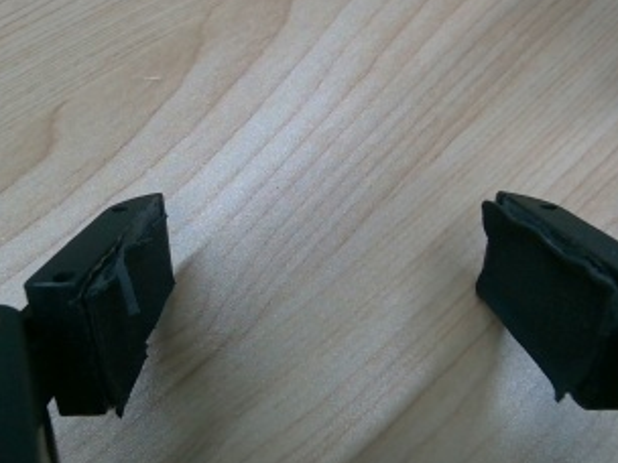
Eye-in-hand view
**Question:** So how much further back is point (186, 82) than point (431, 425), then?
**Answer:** ~37 mm

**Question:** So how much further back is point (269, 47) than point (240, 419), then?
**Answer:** ~44 mm

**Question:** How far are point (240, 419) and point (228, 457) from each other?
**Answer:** ~7 mm

